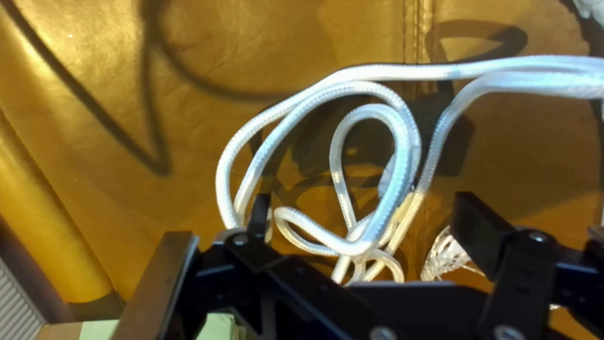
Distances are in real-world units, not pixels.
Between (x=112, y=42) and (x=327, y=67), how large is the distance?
0.106 metres

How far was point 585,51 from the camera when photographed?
0.451 feet

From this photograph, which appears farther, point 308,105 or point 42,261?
point 42,261

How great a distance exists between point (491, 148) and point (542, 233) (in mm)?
59

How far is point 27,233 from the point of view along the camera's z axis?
235 mm

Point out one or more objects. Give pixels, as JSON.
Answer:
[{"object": "white rope", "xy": [326, 95]}]

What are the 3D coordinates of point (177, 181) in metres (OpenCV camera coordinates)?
(-0.073, 0.006, 0.204)

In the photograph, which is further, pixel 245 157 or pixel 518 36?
pixel 245 157

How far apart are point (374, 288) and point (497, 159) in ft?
0.353

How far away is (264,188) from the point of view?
0.197 metres

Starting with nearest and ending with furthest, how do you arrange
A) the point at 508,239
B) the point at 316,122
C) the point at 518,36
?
the point at 508,239 → the point at 518,36 → the point at 316,122

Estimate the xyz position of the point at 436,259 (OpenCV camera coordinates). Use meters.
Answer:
(0.076, 0.050, 0.196)

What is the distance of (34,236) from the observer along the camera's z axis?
0.773 feet

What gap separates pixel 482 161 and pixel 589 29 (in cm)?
6.5

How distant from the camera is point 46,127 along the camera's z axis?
0.199m

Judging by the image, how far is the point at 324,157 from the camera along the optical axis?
0.595 ft

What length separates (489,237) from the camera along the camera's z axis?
12.5 cm

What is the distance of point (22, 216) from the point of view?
227mm
